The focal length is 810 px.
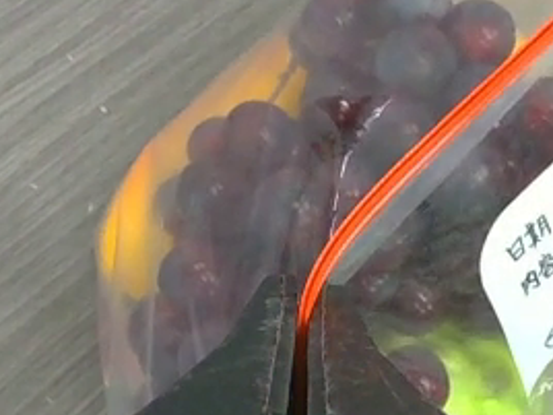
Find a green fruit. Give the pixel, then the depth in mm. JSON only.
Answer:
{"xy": [481, 378], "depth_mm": 181}

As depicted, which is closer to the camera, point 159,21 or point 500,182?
point 500,182

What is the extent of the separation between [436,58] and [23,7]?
0.216 meters

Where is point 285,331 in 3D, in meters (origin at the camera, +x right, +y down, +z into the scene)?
(0.001, 0.018, 0.116)

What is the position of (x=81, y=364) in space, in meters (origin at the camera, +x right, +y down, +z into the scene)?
(-0.076, 0.061, 0.319)

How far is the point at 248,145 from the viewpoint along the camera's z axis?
7.65 inches

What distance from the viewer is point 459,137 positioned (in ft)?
0.550

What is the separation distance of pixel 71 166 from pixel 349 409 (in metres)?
0.269

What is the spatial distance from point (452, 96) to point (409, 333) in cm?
6.2

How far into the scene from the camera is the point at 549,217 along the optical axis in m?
0.170

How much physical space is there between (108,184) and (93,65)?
5.3 centimetres

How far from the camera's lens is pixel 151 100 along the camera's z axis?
1.140 feet

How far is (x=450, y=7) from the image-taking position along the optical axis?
21.1 cm

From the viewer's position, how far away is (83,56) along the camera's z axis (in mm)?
348

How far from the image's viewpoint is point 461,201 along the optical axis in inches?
7.04

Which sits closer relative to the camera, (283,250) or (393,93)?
(283,250)

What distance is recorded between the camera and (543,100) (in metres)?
0.185
